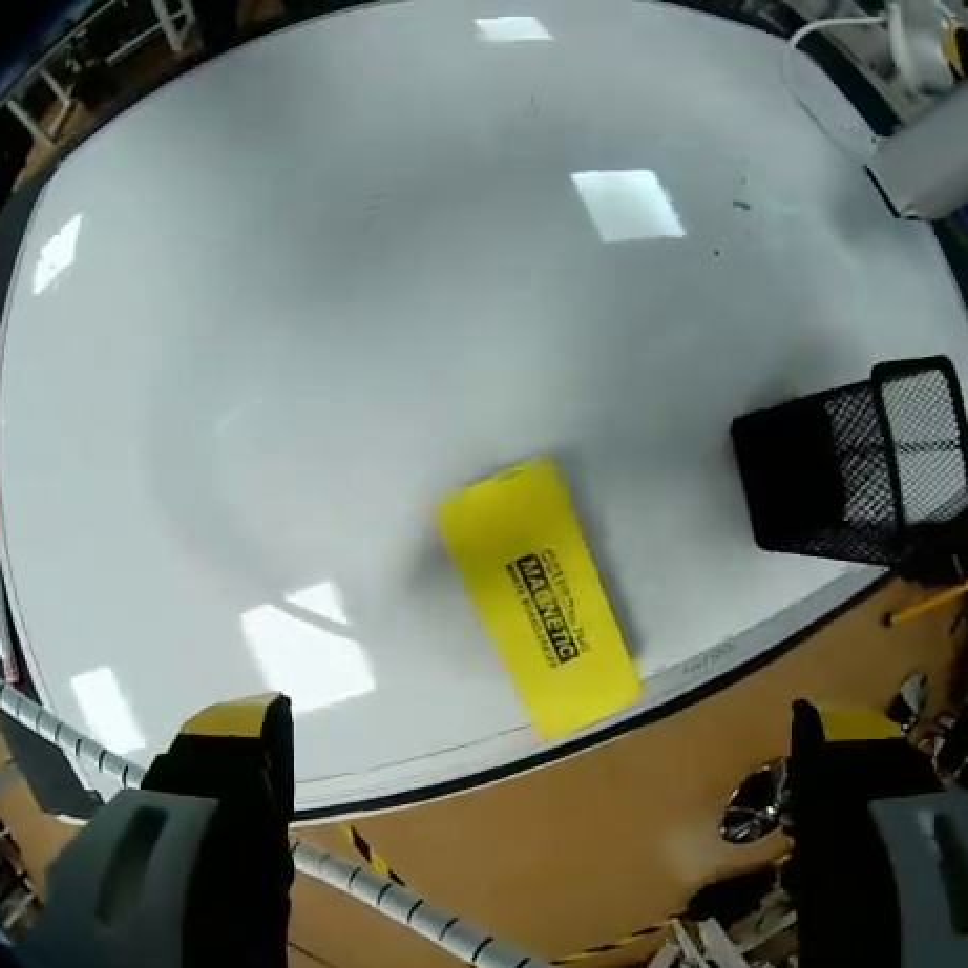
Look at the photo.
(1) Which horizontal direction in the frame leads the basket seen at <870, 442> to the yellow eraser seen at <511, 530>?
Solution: left
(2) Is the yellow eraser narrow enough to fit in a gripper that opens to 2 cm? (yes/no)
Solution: no
